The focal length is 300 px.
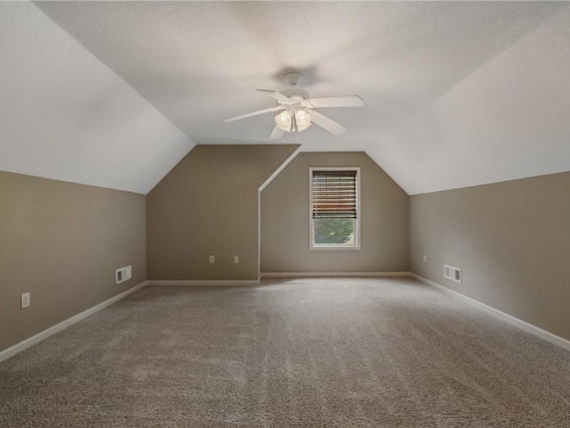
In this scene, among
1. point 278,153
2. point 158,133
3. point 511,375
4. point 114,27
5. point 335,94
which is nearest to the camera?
point 114,27

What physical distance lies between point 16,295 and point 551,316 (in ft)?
15.7

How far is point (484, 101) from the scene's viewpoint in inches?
107

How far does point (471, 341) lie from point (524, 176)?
1736 mm

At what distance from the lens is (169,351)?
261 centimetres

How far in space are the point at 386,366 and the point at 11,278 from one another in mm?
3197

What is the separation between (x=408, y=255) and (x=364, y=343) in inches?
135

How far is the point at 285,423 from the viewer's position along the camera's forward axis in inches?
68.4

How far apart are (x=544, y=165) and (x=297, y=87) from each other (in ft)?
7.81

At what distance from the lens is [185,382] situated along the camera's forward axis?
2.14m

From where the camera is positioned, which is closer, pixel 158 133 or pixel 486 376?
pixel 486 376

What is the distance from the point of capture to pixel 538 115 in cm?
241

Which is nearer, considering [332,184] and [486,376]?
[486,376]

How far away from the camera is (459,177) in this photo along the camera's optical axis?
3998mm

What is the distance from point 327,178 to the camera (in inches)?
230

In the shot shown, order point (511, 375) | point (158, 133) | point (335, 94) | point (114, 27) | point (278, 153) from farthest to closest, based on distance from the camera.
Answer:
1. point (278, 153)
2. point (158, 133)
3. point (335, 94)
4. point (511, 375)
5. point (114, 27)

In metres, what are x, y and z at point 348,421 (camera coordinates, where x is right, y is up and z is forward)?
(0.37, -1.21, 1.76)

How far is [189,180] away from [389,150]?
3369mm

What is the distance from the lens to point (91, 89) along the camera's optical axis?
248cm

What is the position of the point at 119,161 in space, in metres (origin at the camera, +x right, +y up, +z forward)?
(-2.04, 0.65, 3.66)

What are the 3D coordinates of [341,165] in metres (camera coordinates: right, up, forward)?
(1.09, 0.94, 5.78)

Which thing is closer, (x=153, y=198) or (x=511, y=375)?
(x=511, y=375)

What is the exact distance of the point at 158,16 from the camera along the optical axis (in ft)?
5.87
